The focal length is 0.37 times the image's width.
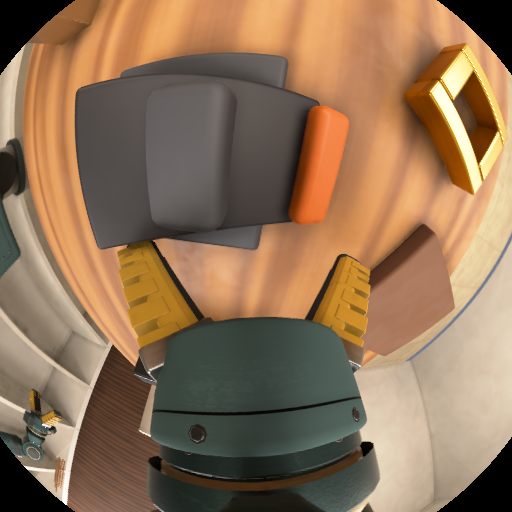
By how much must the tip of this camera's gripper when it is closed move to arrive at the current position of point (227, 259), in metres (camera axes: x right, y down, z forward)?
(-0.019, -0.003, 0.042)

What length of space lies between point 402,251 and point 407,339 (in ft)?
0.615

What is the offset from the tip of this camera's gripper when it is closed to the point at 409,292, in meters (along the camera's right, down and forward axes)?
(0.161, 0.031, 0.027)

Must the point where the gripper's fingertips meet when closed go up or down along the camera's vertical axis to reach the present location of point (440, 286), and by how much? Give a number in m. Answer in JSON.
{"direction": "down", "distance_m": 0.029}

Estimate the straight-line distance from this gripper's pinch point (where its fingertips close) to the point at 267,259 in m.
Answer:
0.043

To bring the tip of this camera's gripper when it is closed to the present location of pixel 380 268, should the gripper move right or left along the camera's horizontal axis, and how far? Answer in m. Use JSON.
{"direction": "right", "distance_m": 0.119}

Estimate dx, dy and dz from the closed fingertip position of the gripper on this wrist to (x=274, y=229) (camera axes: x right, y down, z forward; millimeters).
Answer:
(19, -26, 23)

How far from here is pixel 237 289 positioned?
0.182 m

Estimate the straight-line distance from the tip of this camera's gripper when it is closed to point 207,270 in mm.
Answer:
65

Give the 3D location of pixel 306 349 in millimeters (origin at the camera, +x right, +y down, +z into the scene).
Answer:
(12, 22, 40)

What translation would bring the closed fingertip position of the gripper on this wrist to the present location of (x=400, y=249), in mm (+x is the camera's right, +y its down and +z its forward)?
(135, -12, 17)

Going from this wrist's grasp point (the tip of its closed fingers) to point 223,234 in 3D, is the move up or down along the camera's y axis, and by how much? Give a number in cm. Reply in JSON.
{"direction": "up", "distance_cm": 1.9}

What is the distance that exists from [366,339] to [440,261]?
13.3cm

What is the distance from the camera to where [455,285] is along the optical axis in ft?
4.030

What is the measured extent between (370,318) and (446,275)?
10.4 cm

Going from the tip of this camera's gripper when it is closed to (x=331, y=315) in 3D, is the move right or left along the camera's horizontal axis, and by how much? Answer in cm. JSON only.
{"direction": "right", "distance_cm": 3.6}

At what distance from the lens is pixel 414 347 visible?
6.748 feet

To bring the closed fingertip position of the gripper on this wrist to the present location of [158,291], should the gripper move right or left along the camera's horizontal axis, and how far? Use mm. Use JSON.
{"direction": "left", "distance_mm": 34}

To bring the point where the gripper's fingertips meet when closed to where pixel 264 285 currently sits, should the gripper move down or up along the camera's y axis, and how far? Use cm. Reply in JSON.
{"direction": "down", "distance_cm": 2.2}

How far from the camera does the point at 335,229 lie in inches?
5.39
